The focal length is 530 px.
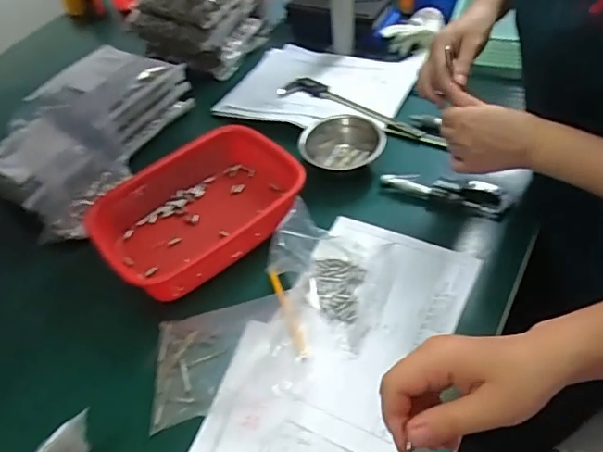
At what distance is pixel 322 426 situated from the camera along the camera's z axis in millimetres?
567

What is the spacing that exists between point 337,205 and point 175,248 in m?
0.24

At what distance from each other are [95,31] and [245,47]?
40.8 centimetres

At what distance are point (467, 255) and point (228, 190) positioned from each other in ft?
1.18

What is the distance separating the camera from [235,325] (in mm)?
657

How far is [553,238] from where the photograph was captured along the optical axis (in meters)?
0.67

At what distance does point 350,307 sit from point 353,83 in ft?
1.72

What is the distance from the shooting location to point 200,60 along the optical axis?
1.01 metres

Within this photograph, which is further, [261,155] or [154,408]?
[261,155]

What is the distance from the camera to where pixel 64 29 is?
3.885 ft

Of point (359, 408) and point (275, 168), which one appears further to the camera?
point (275, 168)

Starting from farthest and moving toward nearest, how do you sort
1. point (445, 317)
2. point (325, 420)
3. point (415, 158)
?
point (415, 158)
point (445, 317)
point (325, 420)

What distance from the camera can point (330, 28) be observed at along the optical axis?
1017 mm

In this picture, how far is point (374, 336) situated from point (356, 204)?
223 millimetres

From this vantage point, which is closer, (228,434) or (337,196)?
(228,434)

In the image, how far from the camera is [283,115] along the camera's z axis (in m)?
0.89

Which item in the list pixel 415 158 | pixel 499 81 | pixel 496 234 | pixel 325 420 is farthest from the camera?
pixel 499 81

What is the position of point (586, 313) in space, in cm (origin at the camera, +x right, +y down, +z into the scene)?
(19.3, 5.9, 35.7)

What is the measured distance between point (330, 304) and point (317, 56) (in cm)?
55.7

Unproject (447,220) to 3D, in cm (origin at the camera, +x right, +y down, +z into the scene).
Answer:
(20.7, -0.7, 74.8)

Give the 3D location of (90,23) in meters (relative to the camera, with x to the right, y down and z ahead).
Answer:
(-0.467, -0.448, 1.168)

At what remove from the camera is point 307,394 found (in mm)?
582

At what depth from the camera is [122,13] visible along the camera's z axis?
3.697 ft
